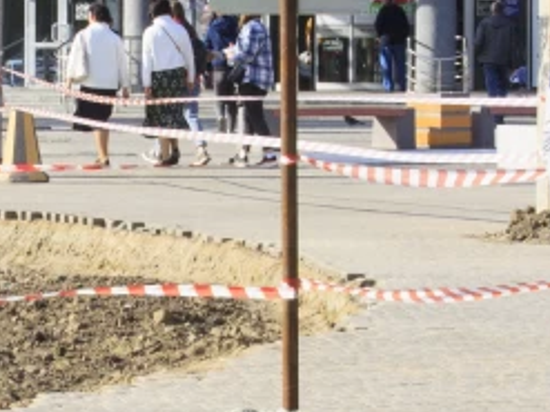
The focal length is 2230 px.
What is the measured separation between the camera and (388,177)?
13.1 metres

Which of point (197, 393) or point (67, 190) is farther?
point (67, 190)

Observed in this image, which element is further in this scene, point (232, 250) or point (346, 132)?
point (346, 132)

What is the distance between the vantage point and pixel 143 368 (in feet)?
39.7

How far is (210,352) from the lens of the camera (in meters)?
12.5

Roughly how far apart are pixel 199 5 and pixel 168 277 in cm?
3108

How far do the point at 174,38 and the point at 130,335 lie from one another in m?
11.9

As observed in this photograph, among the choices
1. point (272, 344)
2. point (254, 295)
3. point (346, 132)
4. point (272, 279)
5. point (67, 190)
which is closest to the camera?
point (254, 295)

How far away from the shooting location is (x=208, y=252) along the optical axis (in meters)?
16.4

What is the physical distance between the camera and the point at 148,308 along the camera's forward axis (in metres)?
14.2

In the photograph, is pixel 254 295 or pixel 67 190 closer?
pixel 254 295

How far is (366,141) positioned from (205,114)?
9224 mm

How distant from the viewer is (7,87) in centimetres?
4433

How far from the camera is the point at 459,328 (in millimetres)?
12604

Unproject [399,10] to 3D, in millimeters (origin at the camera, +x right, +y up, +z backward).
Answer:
(2429, 3826, -43919)

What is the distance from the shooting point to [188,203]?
20.0 m

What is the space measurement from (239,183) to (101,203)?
298 cm

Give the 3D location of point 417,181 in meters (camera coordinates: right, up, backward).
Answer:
(0.89, 0.15, -14.02)

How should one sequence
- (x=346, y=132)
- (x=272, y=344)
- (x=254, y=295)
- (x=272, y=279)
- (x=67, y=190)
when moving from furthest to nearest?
1. (x=346, y=132)
2. (x=67, y=190)
3. (x=272, y=279)
4. (x=272, y=344)
5. (x=254, y=295)

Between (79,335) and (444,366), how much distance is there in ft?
9.20

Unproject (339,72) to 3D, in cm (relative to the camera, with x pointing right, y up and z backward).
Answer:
(138, 286, -4809)

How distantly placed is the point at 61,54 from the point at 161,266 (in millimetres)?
30329

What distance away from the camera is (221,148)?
2839 centimetres
